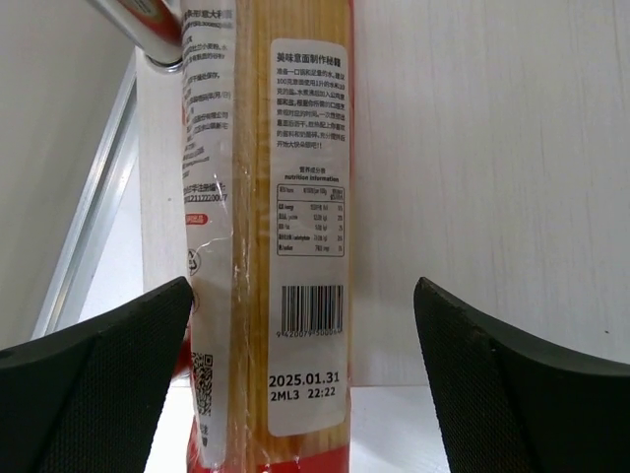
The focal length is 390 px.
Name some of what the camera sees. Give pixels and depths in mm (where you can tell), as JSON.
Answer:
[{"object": "red-and-clear spaghetti packet", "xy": [285, 227]}, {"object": "silver shelf leg", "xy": [148, 34], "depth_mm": 175}]

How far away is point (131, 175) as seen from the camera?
28.0 centimetres

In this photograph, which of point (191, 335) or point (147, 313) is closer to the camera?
point (147, 313)

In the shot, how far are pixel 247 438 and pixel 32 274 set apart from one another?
259 mm

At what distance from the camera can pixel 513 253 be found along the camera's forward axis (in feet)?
0.575

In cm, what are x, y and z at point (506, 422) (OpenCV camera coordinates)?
(3.7, 3.5, 7.4)

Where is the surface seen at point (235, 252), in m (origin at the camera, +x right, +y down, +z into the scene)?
(-0.029, 0.005, 0.140)

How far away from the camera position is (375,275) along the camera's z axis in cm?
18.3

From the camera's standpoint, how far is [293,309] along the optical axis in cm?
14.2

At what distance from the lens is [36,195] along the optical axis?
29.1 cm

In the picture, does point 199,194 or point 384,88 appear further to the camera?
point 384,88

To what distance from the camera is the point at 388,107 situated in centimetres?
18.9

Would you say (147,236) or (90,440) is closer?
(90,440)

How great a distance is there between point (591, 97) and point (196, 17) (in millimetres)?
177

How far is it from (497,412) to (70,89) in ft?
1.100

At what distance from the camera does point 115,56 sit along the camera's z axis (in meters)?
0.306

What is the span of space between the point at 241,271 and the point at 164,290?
2.7 centimetres

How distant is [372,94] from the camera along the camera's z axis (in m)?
0.191
